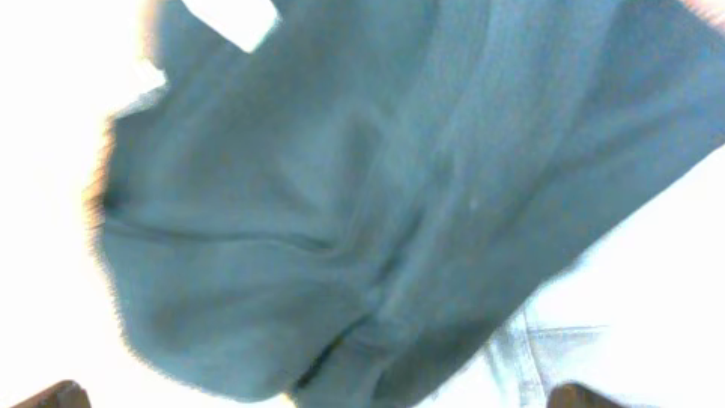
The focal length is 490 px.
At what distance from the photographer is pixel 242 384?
0.193 m

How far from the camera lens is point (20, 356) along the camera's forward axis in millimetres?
315

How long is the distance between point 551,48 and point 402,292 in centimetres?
10.2

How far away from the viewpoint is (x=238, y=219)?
0.710 feet

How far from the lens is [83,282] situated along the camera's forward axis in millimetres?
320

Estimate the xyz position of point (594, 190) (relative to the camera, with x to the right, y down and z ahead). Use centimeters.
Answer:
(8.5, -0.5, 18.9)

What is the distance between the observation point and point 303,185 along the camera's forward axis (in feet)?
0.694

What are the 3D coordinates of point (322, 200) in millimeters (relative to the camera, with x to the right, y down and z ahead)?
(-17, -1, 209)

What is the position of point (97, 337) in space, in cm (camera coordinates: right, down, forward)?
(-18.1, 9.1, 31.2)

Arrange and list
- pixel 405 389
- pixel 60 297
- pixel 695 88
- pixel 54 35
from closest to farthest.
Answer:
1. pixel 695 88
2. pixel 405 389
3. pixel 54 35
4. pixel 60 297

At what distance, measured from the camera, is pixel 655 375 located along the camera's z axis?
8.98 inches

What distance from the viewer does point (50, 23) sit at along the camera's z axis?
28.7cm

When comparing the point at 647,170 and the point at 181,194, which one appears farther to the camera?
the point at 181,194

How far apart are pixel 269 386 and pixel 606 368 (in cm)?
15.3

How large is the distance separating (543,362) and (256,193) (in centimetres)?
15.4

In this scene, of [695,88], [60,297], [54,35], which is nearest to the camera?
[695,88]

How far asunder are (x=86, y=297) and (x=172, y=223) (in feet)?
0.498

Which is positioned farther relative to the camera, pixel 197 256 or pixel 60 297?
pixel 60 297

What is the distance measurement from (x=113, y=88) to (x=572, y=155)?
311 mm

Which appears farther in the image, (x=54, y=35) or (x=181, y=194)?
(x=54, y=35)

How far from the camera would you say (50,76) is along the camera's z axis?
0.322 metres

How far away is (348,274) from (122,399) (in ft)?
0.678

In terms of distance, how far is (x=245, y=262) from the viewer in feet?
0.697
